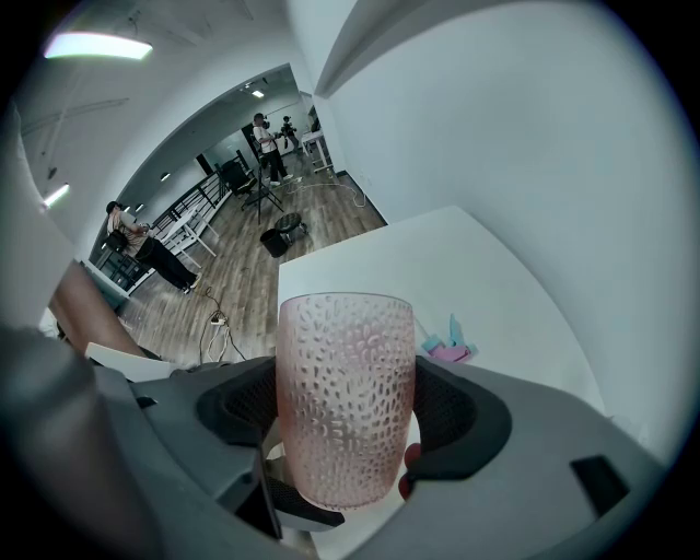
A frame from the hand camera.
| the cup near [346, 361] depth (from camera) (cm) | 6 |
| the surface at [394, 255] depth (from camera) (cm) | 40 |
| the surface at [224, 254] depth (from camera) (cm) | 225 |
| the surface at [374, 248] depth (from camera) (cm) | 43 |
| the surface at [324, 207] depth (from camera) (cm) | 230 |
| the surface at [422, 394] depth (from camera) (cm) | 7 |
